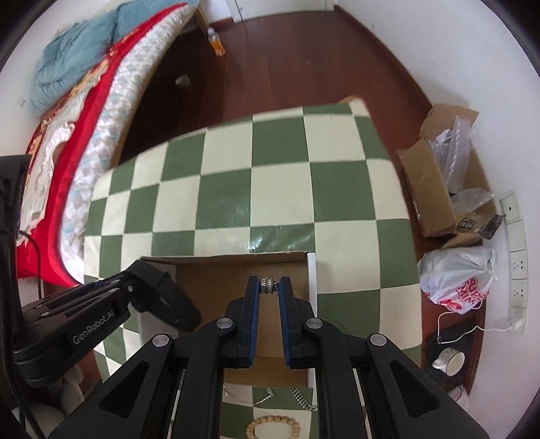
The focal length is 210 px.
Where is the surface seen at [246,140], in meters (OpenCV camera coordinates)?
(-0.032, -0.129, 0.284)

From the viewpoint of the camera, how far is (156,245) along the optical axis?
0.278 metres

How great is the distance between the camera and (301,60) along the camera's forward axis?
0.901 metres

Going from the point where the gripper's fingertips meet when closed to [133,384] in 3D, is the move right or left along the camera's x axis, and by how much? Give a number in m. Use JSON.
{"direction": "left", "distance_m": 0.045}

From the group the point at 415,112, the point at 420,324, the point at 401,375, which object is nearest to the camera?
the point at 401,375

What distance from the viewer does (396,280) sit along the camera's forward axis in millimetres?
208

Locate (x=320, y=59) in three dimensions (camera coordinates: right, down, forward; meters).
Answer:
(0.302, -0.987, 0.882)

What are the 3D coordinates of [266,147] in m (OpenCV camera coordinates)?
(-0.003, -0.114, 0.275)

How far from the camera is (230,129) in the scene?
295mm

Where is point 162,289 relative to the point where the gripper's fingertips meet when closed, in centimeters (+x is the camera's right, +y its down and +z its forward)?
(-10.4, 2.2, 5.0)

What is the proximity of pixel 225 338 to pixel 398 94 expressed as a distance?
3.988ft

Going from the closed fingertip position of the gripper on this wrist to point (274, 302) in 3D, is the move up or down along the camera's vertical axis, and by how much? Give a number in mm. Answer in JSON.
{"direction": "down", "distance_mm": 47}

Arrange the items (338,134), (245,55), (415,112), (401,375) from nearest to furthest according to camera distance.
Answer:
(401,375)
(338,134)
(415,112)
(245,55)

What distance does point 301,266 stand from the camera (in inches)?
9.06

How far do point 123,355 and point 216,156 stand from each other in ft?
1.257

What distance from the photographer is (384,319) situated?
0.660 ft

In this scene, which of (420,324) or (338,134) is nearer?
(420,324)

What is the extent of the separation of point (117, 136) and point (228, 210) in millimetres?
495

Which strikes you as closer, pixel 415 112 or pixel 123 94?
pixel 123 94

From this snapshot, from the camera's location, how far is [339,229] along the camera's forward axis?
0.234 m

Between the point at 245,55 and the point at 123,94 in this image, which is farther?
the point at 245,55

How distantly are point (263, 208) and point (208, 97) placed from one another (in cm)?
103.9

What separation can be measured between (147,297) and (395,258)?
10.94 inches

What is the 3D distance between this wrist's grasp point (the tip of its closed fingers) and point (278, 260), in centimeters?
9.9

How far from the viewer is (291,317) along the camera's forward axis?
0.265 ft

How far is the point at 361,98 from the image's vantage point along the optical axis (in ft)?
2.564
